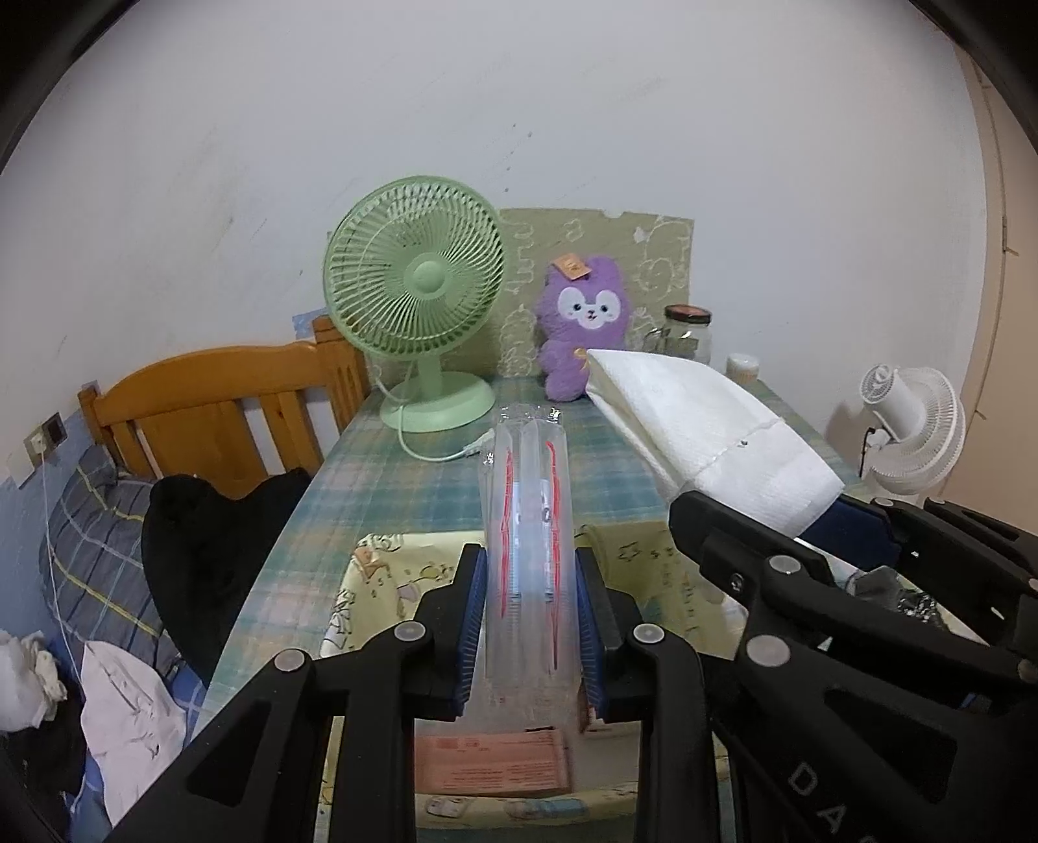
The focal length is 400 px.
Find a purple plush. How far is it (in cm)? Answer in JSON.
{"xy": [582, 314], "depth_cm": 54.1}
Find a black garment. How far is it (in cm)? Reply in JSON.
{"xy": [207, 545], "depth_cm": 56.0}
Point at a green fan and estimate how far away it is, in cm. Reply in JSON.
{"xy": [416, 259], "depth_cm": 37.6}
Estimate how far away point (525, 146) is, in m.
0.47
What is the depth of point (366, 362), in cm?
65.2
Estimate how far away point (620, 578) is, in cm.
23.8
